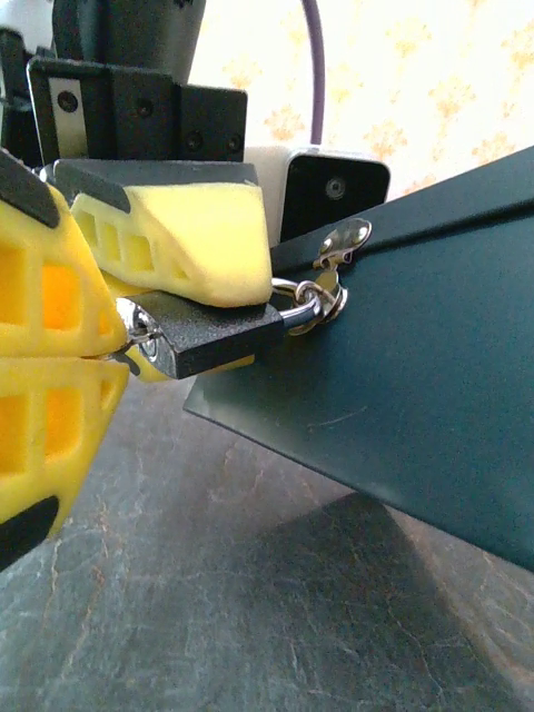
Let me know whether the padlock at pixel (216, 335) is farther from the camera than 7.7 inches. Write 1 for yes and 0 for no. 0
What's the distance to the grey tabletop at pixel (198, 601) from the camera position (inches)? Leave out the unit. 6.0
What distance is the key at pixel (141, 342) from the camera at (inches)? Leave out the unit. 4.1
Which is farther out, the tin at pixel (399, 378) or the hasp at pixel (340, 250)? hasp
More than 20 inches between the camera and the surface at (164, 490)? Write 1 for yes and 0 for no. 0
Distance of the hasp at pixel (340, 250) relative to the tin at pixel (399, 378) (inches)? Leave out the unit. 2.3
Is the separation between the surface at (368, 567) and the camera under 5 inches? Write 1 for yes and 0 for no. 0
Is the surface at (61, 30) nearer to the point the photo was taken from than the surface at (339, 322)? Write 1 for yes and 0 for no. 0
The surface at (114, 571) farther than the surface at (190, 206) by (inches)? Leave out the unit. 2.3
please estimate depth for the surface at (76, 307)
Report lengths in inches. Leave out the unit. 2.8
